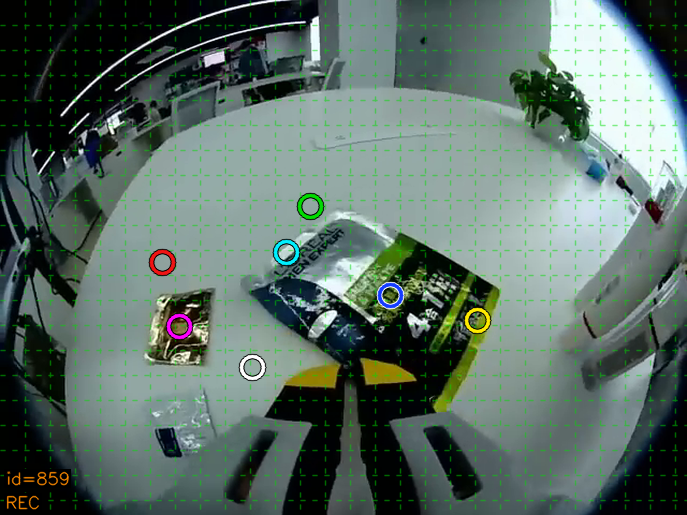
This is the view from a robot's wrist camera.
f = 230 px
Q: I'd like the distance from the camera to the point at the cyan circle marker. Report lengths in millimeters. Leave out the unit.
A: 175
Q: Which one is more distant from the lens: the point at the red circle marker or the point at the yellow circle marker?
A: point at the red circle marker
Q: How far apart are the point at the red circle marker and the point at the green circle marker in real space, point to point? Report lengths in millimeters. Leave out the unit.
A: 168
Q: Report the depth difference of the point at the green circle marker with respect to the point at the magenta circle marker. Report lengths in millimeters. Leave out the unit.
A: 82
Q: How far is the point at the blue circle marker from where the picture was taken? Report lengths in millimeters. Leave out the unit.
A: 141
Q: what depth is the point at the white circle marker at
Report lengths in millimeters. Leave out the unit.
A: 120
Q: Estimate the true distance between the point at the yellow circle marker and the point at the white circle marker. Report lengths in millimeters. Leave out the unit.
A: 147
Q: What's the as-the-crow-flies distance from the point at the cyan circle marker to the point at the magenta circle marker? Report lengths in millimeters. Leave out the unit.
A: 107
